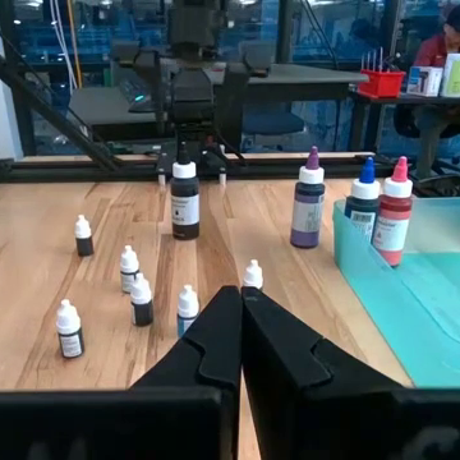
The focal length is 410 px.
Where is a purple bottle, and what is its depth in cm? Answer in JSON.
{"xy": [308, 196], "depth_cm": 47.5}
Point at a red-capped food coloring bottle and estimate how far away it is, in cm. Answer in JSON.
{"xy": [396, 198], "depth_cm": 42.8}
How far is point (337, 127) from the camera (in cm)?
299.1
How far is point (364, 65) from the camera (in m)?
2.36
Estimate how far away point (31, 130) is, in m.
3.43
